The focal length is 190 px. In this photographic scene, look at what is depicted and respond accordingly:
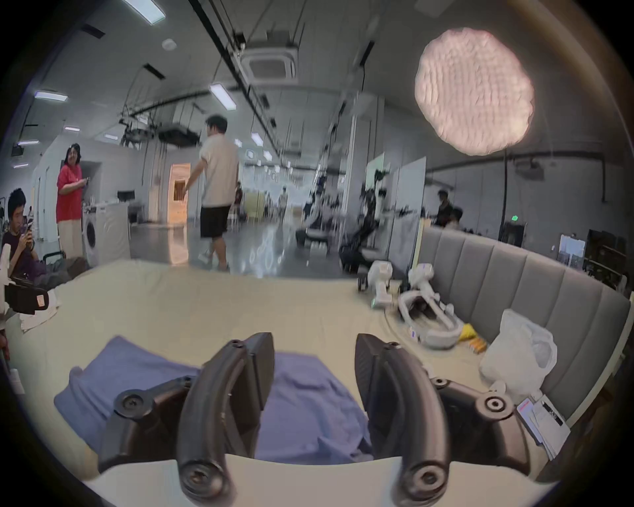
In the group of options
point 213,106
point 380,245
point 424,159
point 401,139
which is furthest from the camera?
point 401,139

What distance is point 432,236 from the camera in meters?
0.883

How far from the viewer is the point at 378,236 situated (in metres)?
4.004

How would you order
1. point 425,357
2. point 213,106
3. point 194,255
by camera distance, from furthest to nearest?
point 213,106, point 194,255, point 425,357

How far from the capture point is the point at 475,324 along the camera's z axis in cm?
52.9

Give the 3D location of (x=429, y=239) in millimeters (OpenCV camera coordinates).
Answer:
(611, -76, 905)

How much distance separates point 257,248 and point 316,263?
1329 mm

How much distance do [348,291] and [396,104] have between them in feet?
23.288

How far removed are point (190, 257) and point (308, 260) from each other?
1972 millimetres

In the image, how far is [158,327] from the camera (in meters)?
0.406

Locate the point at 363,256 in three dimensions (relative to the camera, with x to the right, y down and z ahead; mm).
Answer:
(630, 38, 2510)

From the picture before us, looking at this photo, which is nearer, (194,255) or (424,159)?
(424,159)

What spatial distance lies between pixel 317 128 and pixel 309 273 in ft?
20.636

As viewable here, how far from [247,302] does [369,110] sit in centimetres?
683.6

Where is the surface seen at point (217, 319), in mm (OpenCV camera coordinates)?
(-325, 213, 535)

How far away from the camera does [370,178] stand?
4026 millimetres

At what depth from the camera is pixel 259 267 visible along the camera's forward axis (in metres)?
2.517

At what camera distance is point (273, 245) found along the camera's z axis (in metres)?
3.954

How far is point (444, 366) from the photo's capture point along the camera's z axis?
0.395 meters

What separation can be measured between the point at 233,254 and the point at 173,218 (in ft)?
16.631

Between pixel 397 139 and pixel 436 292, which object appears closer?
pixel 436 292

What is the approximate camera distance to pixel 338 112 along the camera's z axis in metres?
5.359

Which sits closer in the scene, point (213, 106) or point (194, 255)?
point (194, 255)
